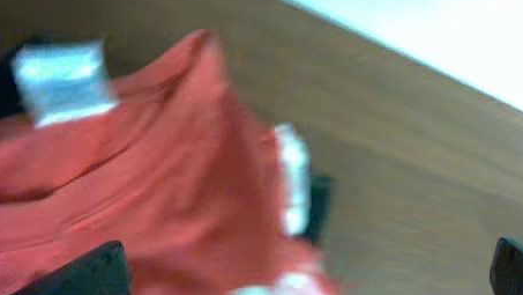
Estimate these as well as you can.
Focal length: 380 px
Distance from the fingertips to the red t-shirt at (116, 196): 6 inches.
